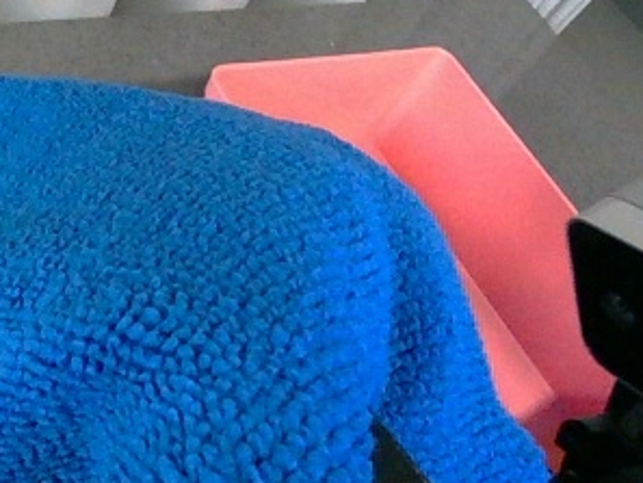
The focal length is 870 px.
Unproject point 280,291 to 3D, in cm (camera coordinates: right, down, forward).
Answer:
(-0.4, 0.5, 8.4)

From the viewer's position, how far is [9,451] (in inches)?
3.47

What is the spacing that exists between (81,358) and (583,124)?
1.016 meters

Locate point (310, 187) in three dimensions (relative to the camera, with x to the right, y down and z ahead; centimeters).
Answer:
(-0.1, -0.6, 10.0)

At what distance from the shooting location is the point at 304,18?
0.853m

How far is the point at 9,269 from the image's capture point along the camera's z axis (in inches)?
3.80

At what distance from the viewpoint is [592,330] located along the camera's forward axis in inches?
8.68

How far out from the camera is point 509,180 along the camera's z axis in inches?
26.63

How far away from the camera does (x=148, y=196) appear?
4.03 inches

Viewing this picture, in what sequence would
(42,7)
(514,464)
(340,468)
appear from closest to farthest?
(340,468), (514,464), (42,7)

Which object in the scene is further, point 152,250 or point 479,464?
point 479,464

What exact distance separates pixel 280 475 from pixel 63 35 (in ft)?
2.078

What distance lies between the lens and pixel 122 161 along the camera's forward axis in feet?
0.373

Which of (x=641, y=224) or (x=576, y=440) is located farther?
(x=576, y=440)

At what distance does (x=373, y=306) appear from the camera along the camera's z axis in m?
0.090

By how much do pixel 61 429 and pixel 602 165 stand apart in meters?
0.965

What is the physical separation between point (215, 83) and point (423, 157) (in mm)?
259

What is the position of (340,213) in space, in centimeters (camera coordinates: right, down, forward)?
(0.2, -0.3, 9.8)

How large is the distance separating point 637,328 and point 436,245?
10.2cm

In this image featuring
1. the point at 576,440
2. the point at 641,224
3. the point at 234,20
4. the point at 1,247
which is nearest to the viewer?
the point at 1,247

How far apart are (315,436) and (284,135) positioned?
52 millimetres

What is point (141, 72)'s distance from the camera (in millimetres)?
668

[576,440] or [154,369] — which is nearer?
[154,369]
